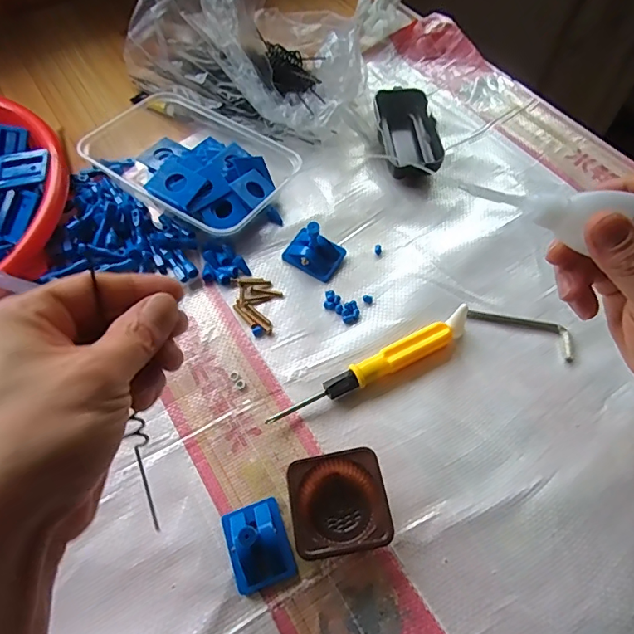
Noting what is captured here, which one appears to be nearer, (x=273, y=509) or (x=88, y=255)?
(x=273, y=509)

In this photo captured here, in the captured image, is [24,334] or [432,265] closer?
[24,334]

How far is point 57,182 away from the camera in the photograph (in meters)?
0.396

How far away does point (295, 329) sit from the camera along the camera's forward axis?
35.6 cm

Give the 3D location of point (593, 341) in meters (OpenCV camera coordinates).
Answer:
(0.200, 0.018, 0.341)

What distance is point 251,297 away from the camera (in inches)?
14.49

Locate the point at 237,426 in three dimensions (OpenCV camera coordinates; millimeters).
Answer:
(-53, 73, 316)

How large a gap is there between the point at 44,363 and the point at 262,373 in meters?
0.176

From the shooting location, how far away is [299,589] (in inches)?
10.46

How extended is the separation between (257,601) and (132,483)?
0.103 metres

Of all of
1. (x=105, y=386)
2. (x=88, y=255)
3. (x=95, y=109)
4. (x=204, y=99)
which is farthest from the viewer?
(x=95, y=109)

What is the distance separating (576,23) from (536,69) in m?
0.162

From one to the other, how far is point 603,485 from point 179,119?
1.595 ft

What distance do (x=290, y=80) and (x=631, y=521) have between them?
0.444m

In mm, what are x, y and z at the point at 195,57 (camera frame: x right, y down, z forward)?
(-114, -244, 443)

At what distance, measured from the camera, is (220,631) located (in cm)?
25.6

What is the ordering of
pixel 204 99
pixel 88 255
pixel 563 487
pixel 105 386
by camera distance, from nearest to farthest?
pixel 105 386, pixel 563 487, pixel 88 255, pixel 204 99

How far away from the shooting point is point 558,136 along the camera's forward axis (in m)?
0.469

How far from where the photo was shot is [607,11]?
4.039 ft

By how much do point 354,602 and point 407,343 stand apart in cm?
16.4

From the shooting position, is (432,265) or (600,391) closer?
(600,391)

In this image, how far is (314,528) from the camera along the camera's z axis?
0.919ft

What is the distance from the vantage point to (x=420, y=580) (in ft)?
0.872
